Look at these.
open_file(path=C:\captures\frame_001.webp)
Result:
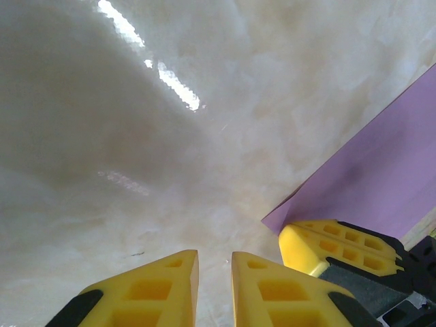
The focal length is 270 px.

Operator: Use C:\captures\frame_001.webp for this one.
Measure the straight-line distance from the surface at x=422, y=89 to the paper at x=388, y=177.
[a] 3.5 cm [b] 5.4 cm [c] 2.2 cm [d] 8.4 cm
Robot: d
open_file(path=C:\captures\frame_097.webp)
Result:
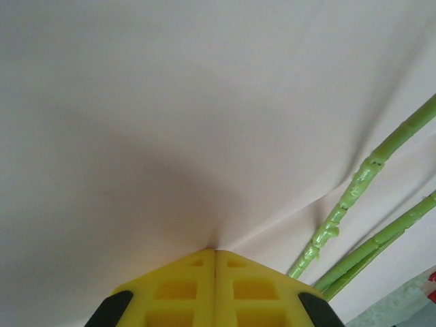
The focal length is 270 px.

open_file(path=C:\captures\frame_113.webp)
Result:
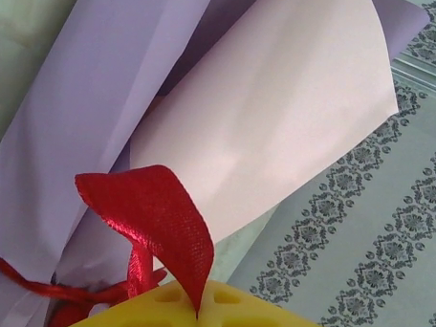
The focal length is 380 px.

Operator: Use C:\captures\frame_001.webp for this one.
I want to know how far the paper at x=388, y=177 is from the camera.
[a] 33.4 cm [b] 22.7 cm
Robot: b
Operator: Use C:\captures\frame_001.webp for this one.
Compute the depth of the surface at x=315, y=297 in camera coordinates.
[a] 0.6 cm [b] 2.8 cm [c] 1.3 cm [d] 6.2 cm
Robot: d
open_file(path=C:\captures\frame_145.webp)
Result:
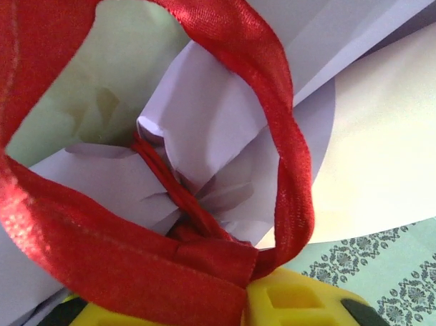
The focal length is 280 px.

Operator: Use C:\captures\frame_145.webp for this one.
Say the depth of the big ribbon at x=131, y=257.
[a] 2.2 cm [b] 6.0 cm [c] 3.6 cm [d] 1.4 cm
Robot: b
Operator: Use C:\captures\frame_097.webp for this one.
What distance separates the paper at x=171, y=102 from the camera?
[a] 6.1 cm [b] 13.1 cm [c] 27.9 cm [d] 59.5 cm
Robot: a
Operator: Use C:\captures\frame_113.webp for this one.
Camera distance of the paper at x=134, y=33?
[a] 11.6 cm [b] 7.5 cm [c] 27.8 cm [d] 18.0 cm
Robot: a
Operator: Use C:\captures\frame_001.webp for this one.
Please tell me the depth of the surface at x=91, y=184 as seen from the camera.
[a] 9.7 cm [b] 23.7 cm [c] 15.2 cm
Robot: a
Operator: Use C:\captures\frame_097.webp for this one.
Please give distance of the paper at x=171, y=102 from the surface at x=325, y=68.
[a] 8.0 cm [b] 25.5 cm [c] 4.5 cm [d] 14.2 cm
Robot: c
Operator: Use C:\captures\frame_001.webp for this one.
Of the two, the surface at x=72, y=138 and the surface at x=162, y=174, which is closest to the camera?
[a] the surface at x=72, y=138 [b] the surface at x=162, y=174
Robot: a
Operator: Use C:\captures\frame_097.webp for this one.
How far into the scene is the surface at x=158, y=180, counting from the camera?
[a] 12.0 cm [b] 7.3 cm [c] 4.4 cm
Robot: b
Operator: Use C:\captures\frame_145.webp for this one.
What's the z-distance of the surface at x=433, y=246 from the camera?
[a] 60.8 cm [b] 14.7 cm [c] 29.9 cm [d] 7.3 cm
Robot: a
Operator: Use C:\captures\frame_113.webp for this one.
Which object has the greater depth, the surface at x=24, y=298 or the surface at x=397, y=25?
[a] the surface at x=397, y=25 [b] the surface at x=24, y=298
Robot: a
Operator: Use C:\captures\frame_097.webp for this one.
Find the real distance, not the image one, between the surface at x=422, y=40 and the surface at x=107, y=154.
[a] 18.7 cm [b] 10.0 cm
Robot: b
